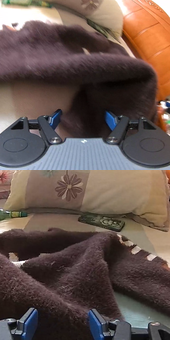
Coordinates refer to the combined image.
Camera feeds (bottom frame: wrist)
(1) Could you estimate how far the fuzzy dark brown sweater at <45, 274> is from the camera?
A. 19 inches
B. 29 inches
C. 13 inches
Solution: C
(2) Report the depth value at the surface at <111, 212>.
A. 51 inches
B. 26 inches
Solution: B
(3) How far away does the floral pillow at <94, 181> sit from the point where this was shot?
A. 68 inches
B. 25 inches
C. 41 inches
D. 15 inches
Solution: B
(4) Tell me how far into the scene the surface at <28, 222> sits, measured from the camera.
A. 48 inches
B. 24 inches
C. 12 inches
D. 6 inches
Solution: B
